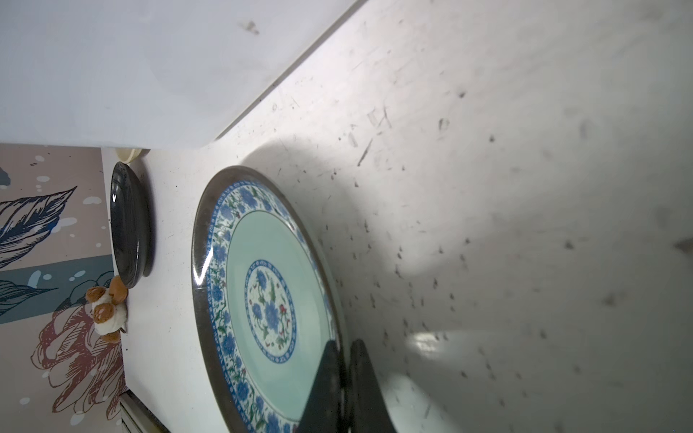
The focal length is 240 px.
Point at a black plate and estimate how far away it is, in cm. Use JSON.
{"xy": [126, 232], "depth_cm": 32.6}
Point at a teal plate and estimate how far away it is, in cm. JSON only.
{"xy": [263, 301], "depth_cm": 13.9}
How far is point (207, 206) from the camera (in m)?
0.155
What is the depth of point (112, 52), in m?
0.079
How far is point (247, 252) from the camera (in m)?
0.147
